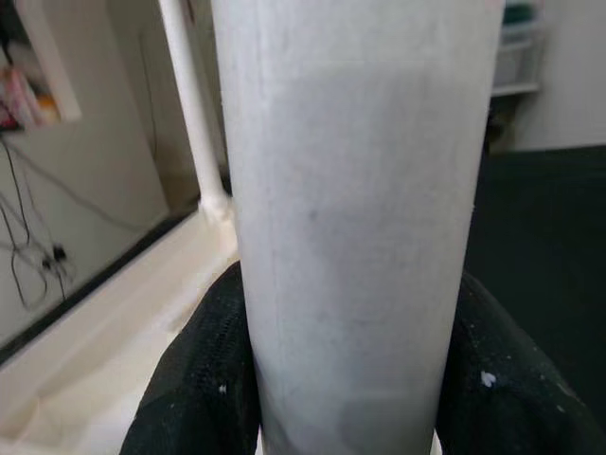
Input: the depth at the surface at column 520, row 337?
[A] 4.2cm
[B] 1.9cm
[C] 2.8cm
[D] 6.2cm
Output: D
Input: How far off is the surface at column 463, row 356 from the surface at column 112, row 354?
[A] 83.5cm
[B] 28.2cm
[C] 40.5cm
[D] 58.2cm
Output: C
Input: The surface at column 463, row 356 vs the surface at column 65, row 409, which is nearer the lens?
[A] the surface at column 463, row 356
[B] the surface at column 65, row 409
Output: A
Input: distance from camera to the surface at column 112, row 354?
[A] 187.1cm
[B] 38.5cm
[C] 65.2cm
[D] 110.5cm
Output: B
Input: is the surface at column 264, row 312 closer than 4cm to the camera
[A] Yes
[B] No
Output: B
Input: Need depth of the surface at column 61, row 389 from the camera.
[A] 34.8cm
[B] 68.4cm
[C] 264.3cm
[D] 134.4cm
Output: A
